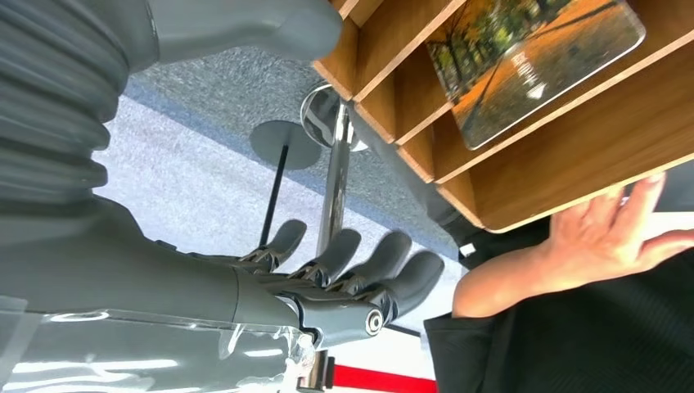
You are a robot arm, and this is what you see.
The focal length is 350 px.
point 376,24 camera distance: 5.2 inches
point 327,227/point 439,156 farther from lens: point 327,227
farther from lens, point 611,182 or point 499,210: point 499,210
camera depth of point 371,116: 4.9 inches
measured depth of point 404,143: 5.0 inches
direct distance point 499,210–point 376,24: 3.3 inches
